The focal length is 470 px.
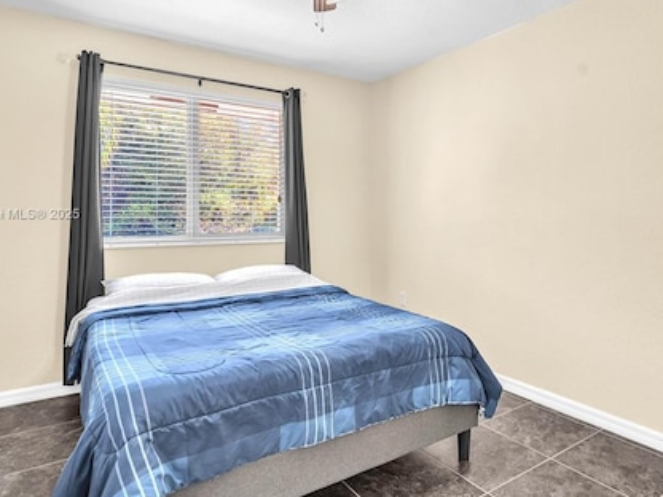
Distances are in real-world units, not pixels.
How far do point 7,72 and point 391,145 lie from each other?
2881 millimetres

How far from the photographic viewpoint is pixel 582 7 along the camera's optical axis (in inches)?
101

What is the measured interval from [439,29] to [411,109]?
978 millimetres

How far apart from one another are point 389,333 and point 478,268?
159 centimetres

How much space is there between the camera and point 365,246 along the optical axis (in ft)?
15.3

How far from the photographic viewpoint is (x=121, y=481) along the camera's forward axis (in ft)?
4.97

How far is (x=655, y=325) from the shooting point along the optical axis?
233cm

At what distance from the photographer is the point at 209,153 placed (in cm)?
384

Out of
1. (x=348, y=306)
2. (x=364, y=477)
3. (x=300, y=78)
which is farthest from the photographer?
(x=300, y=78)

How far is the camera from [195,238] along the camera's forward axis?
3816 millimetres

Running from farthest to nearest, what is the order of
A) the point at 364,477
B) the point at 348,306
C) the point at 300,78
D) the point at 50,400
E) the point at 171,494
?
the point at 300,78
the point at 50,400
the point at 348,306
the point at 364,477
the point at 171,494

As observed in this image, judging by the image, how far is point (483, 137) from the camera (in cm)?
334

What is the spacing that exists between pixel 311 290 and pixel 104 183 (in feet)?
5.41

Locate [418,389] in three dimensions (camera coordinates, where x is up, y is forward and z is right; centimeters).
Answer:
(-62, 209, 39)

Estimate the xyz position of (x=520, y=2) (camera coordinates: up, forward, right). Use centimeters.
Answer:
(151, 265, 116)

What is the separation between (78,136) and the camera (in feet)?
10.7

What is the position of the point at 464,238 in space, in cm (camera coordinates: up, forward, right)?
(8, 360, 106)

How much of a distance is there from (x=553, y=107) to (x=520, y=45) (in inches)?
21.1

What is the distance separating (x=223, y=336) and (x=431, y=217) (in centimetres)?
222

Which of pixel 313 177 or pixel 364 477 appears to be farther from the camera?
pixel 313 177

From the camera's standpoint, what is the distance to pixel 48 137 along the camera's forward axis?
328cm

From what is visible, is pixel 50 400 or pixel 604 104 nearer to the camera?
pixel 604 104

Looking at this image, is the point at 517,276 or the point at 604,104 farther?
the point at 517,276
